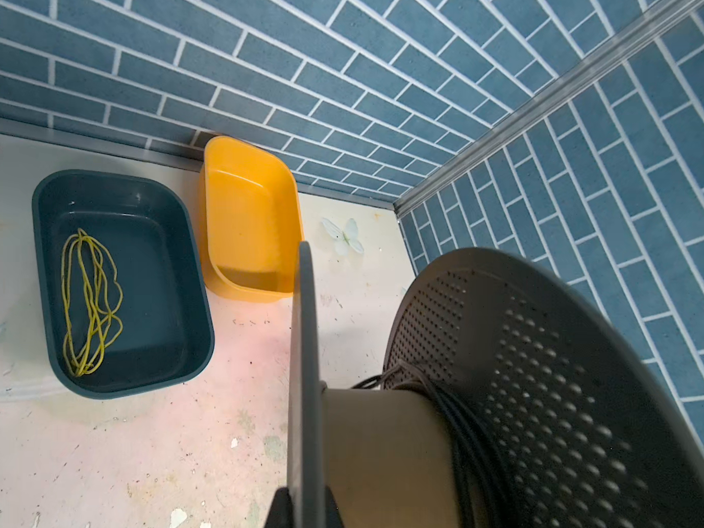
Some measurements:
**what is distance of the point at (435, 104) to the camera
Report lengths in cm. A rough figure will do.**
68 cm.

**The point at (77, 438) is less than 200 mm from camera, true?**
No.

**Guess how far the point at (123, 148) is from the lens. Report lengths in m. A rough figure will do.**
0.49 m.

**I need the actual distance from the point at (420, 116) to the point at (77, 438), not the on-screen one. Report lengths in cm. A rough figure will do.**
70 cm.

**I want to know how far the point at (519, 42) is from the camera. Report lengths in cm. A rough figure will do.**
62 cm.

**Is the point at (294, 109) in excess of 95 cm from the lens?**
No.

